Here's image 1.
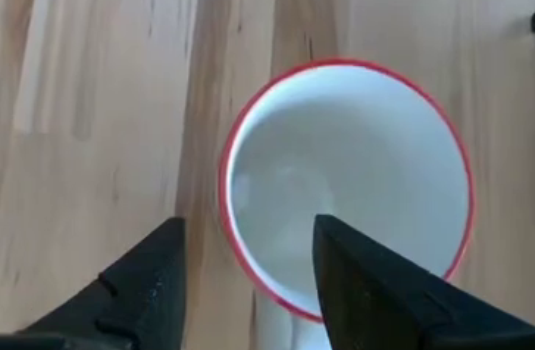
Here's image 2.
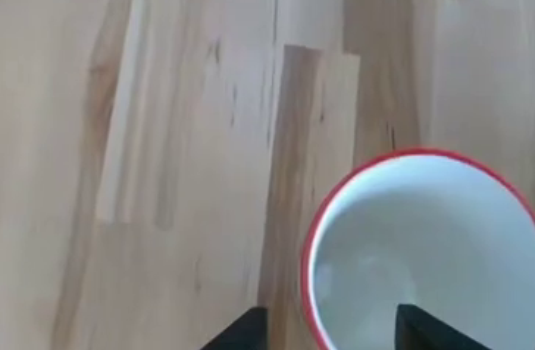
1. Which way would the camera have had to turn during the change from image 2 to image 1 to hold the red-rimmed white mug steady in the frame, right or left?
left
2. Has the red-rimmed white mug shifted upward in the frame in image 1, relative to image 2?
yes
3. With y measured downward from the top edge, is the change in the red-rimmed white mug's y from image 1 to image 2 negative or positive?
positive
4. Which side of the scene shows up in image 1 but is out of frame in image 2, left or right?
right
